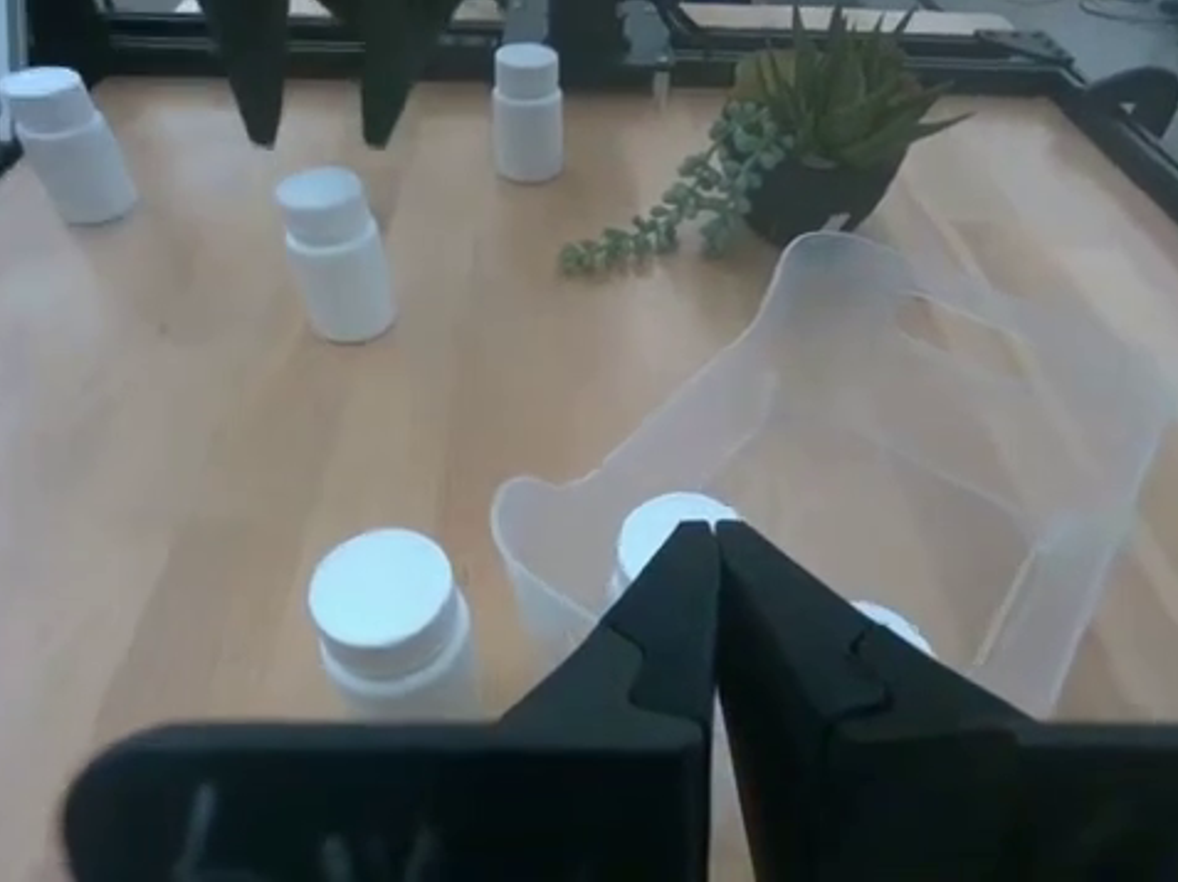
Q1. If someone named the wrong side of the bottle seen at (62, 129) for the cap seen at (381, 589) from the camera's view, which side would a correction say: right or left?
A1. right

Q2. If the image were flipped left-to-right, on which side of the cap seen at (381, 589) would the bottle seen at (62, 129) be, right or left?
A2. right

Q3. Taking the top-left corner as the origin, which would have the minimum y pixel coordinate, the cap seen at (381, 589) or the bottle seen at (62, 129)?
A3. the bottle

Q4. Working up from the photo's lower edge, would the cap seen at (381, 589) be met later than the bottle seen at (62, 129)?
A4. no

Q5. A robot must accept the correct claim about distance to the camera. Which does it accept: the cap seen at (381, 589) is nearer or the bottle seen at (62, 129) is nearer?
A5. the cap is nearer

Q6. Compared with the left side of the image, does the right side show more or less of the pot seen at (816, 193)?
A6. more

